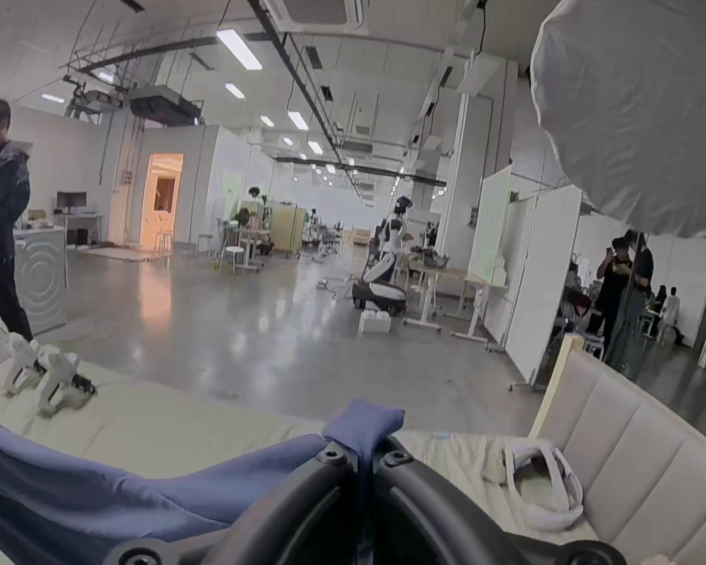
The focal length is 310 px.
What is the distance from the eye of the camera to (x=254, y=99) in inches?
253.31

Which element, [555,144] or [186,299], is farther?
[186,299]

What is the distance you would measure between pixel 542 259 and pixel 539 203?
0.653m

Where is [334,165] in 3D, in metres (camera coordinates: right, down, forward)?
(-0.423, -2.663, 6.843)

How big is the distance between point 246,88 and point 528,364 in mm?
7518

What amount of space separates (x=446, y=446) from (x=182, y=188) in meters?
7.410

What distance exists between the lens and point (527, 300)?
110.24 inches

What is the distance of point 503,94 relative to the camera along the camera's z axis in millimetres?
5036

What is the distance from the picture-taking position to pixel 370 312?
3.486 meters

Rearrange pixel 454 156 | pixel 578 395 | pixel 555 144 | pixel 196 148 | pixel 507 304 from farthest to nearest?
1. pixel 196 148
2. pixel 454 156
3. pixel 507 304
4. pixel 555 144
5. pixel 578 395

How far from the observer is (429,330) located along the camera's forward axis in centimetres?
375.5

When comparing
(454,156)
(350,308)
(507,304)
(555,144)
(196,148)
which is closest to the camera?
(555,144)

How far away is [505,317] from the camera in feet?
10.815

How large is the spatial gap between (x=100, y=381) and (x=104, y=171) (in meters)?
7.344

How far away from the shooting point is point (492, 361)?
2.941m

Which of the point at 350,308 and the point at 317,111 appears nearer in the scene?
the point at 350,308

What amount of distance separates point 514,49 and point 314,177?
5.000 metres

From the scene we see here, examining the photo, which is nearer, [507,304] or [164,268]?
[507,304]

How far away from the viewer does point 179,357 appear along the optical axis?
2.047m

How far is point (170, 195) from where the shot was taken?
6.467 meters

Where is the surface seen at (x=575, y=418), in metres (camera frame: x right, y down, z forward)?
(0.621, 0.368, 0.677)

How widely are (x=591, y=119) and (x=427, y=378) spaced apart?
2.138 metres

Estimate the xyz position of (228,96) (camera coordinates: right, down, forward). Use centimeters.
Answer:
(-293.3, -442.2, 629.3)
